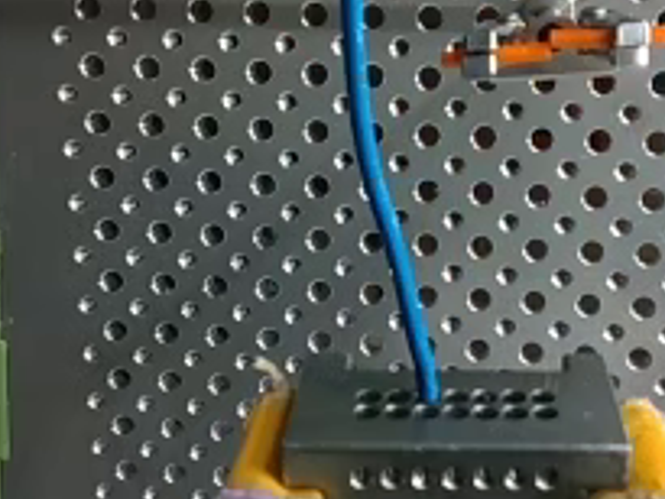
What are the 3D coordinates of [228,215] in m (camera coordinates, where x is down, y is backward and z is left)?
(-0.012, -0.365, 0.038)

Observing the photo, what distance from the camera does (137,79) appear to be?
0.36 m

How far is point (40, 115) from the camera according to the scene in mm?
370

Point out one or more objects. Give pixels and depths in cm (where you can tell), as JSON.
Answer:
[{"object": "blue cable", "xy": [381, 173]}, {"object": "orange clip", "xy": [549, 46], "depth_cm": 17.6}, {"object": "grey connector", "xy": [449, 429]}]

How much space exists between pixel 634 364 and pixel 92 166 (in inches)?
8.34

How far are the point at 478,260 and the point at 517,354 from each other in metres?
0.04

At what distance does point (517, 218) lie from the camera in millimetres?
345

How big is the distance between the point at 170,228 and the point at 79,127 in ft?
0.16

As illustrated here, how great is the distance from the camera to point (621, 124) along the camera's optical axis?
32.6 centimetres

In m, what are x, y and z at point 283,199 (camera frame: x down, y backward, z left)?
(-0.018, -0.359, 0.017)

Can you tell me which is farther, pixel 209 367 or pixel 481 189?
pixel 209 367

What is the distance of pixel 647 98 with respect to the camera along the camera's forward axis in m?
0.32

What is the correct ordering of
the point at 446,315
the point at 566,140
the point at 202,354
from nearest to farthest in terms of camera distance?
the point at 566,140 < the point at 446,315 < the point at 202,354

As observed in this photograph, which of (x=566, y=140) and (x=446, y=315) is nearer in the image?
(x=566, y=140)

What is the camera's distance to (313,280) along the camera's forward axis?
365 mm

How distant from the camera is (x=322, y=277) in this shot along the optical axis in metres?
0.36

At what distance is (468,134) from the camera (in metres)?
0.34

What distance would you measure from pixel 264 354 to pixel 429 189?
90 millimetres
